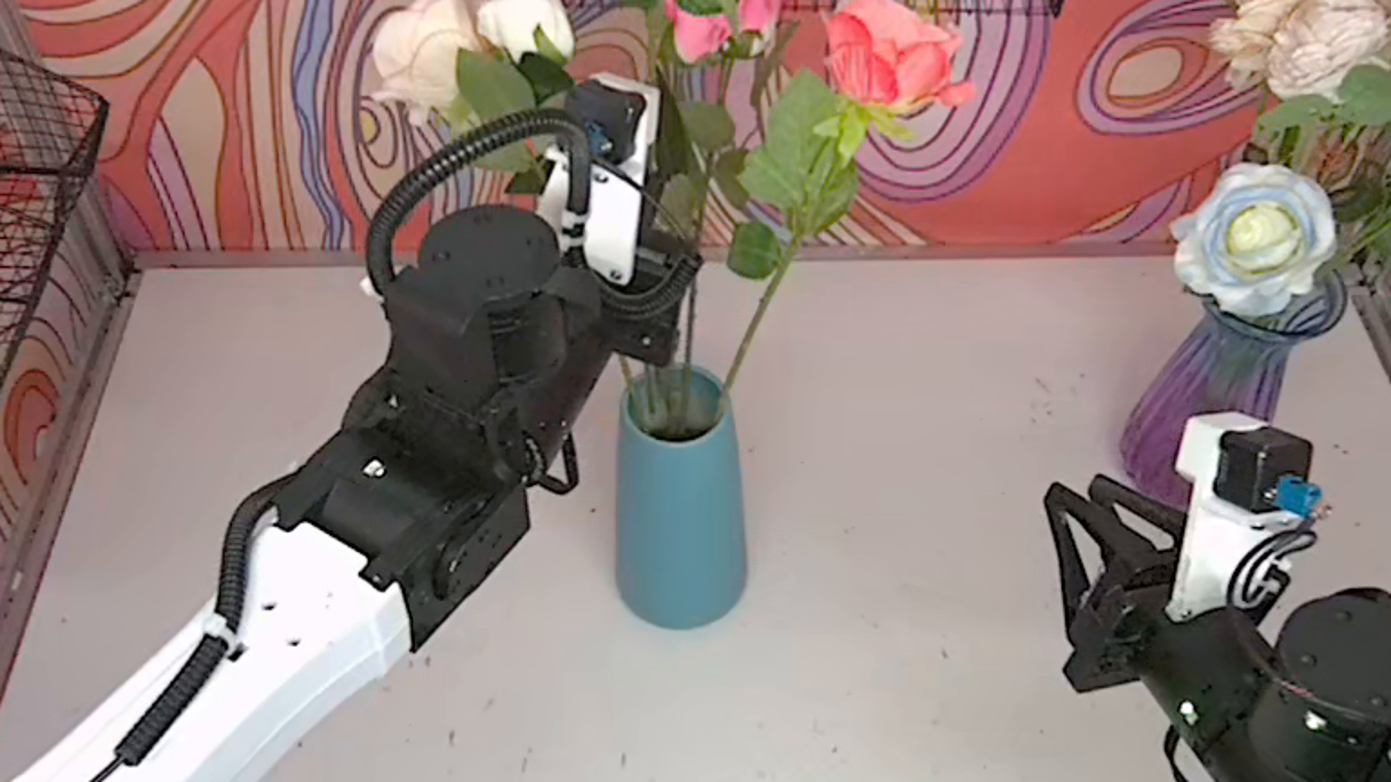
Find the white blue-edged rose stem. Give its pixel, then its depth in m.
(1261, 234), 0.720 m
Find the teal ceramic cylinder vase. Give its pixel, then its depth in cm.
(681, 562), 99.1 cm
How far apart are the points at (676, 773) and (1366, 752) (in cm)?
51.4
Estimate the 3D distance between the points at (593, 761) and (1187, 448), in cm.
49.5
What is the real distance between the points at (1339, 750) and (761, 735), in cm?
49.0
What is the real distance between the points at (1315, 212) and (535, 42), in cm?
43.2
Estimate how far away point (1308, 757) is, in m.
0.52
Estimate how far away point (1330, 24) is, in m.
0.81
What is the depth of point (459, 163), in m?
0.47
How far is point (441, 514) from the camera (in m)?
0.53
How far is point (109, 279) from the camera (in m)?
1.25
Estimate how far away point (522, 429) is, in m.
0.57
